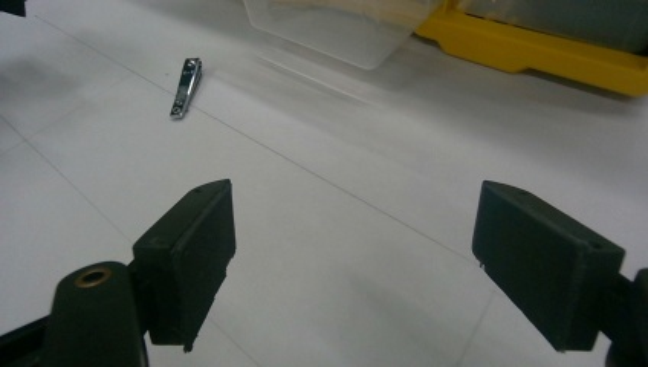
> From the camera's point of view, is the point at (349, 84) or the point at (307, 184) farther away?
I think the point at (349, 84).
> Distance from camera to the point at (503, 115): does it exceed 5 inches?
yes
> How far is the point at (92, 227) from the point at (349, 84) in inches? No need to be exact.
Best guess: 7 inches.
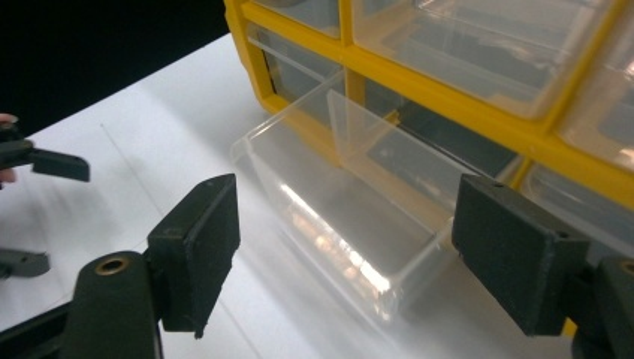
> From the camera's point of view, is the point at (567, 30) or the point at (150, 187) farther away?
I think the point at (150, 187).
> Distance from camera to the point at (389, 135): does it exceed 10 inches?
no
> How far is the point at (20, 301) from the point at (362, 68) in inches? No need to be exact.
Best guess: 13 inches.
